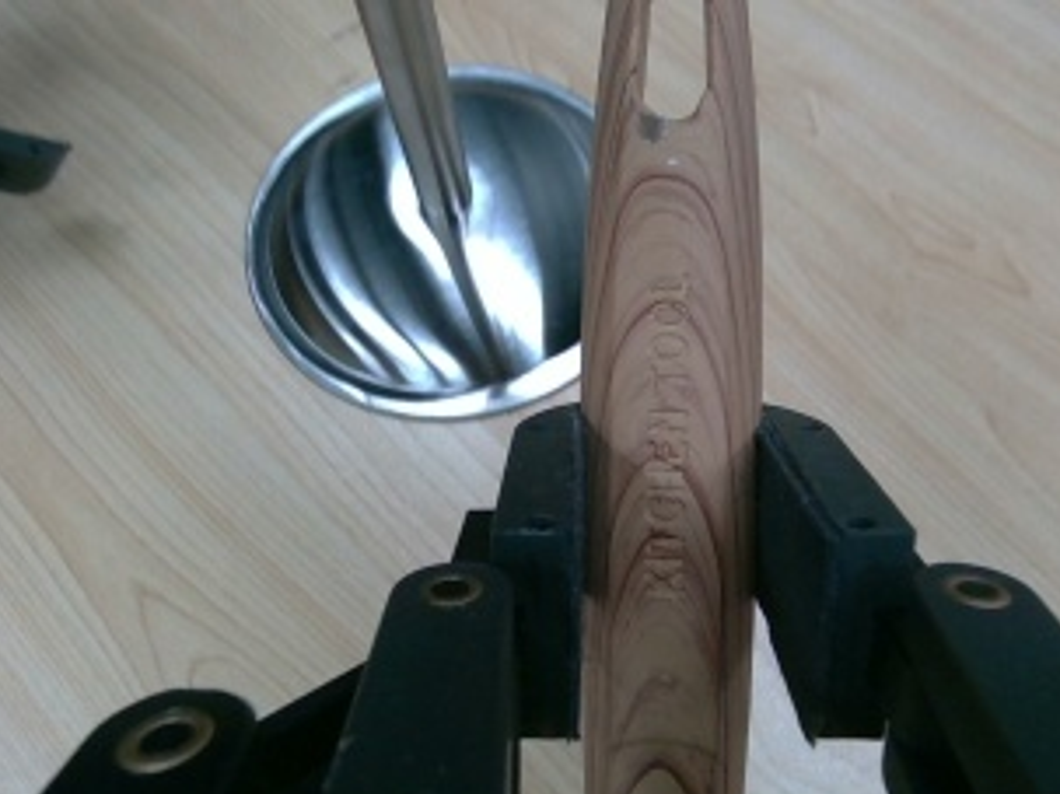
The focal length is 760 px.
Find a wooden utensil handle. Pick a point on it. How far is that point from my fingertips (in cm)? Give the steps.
Where the fingertips would meet: pixel (660, 463), depth ~ 11.2 cm
Wooden utensil handle: pixel (673, 435), depth ~ 9.2 cm
Forward = object depth - fingertip depth = 9.2 - 11.2 = -2.0 cm
Right of the fingertips ~ 0.0 cm
Down from the fingertips ~ -0.5 cm
Distance = sqrt(forward**2 + right**2 + down**2) = sqrt((-2.0)**2 + 0.0**2 + (-0.5)**2) = 2.1 cm
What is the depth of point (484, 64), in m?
0.301
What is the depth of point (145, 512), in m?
0.238
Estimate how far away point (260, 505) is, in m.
0.240
